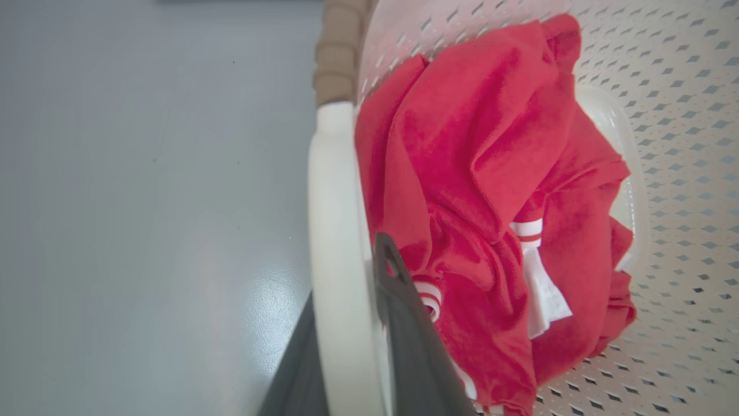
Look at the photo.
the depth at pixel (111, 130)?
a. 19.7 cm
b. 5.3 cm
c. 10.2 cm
a
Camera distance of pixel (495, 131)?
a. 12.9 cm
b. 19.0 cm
a
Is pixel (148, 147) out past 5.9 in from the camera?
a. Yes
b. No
a
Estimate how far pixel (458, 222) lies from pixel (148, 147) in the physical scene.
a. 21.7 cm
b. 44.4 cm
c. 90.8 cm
a
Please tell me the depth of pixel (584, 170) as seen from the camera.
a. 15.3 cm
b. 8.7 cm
a
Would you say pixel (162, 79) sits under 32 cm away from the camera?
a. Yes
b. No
a
